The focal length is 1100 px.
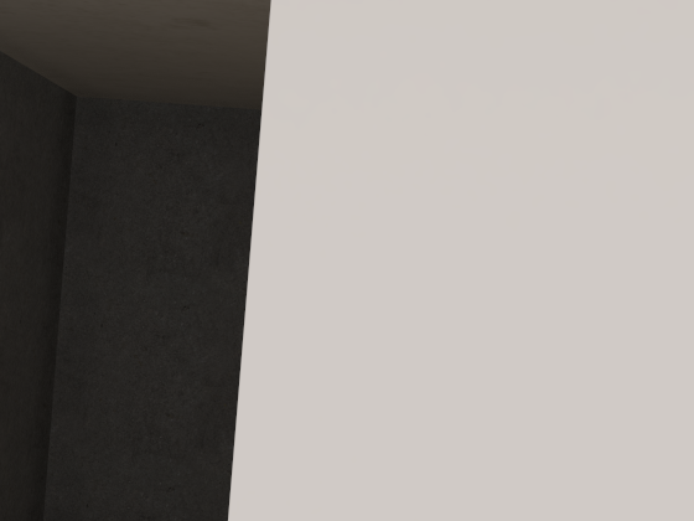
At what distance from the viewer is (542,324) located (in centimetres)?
211

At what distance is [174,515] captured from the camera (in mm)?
5992

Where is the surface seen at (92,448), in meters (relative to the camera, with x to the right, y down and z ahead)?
(-1.41, 1.04, 6.06)

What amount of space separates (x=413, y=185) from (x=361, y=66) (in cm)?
25

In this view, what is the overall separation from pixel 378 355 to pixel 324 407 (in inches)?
5.9

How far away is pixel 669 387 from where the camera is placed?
2.08 m

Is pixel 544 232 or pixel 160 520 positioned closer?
pixel 544 232

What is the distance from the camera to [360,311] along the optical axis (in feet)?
7.07

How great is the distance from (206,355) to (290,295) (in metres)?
3.94

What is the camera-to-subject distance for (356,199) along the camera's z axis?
2169 mm

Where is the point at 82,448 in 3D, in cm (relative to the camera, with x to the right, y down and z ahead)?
(-146, 104, 607)

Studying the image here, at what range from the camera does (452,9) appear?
2169mm

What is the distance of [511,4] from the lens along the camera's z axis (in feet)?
7.08

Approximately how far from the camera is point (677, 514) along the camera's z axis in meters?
2.07

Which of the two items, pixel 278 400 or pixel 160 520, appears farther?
pixel 160 520

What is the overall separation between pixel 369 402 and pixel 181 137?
13.8 feet

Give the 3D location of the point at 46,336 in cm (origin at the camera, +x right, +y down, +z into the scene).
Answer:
(-162, 41, 596)

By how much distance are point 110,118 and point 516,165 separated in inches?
172

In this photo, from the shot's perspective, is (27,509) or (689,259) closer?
(689,259)

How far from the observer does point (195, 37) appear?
4598mm

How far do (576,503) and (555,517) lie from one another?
5 centimetres
